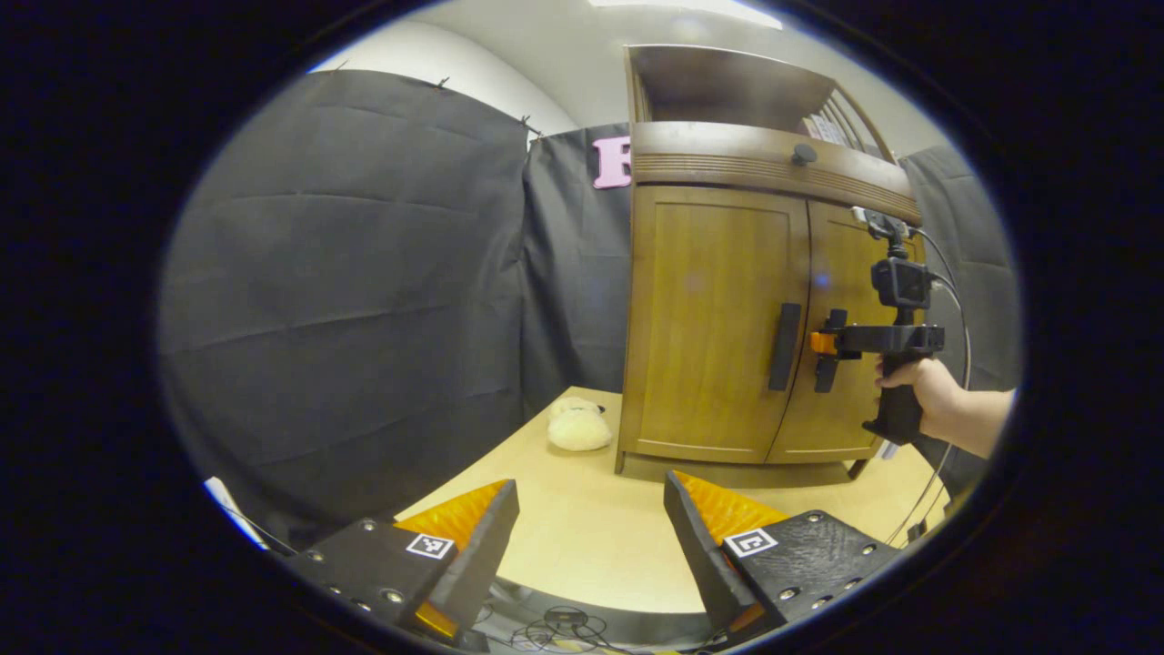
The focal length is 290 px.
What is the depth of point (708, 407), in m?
0.50
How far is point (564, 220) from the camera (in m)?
1.36
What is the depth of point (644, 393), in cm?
55.1
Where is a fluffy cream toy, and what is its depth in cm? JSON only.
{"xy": [579, 429], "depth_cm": 71.2}
